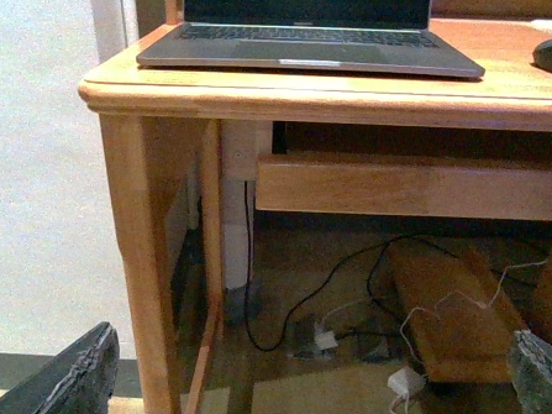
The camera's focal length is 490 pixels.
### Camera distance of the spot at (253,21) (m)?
Approximately 0.598 m.

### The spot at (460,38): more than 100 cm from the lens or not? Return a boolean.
false

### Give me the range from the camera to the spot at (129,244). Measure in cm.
About 46.1 cm from the camera.

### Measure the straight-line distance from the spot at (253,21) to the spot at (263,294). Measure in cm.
Around 83.6 cm.

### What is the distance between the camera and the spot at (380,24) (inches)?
That's 23.4 in.

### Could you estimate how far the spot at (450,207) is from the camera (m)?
The depth is 0.424 m.

